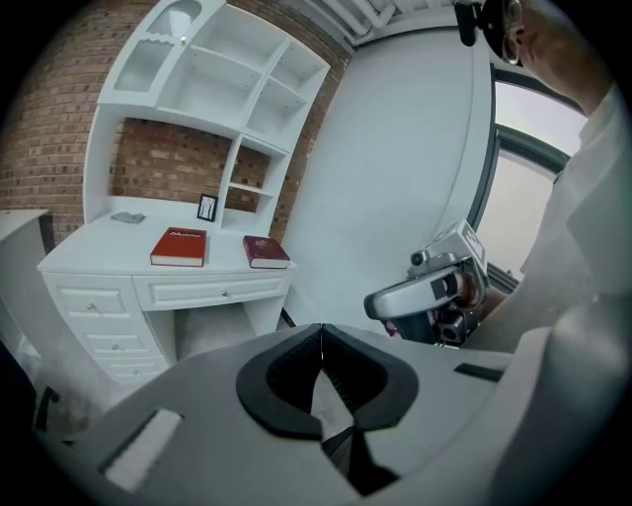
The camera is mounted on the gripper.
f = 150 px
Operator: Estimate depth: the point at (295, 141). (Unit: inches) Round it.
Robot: 29 inches.
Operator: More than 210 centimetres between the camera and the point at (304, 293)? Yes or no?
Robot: No.
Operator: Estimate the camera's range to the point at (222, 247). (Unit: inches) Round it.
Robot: 23 inches.
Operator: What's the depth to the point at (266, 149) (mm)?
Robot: 724 millimetres.
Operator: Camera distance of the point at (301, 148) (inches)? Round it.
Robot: 41 inches.
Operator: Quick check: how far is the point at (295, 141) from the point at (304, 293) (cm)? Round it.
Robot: 103 centimetres.
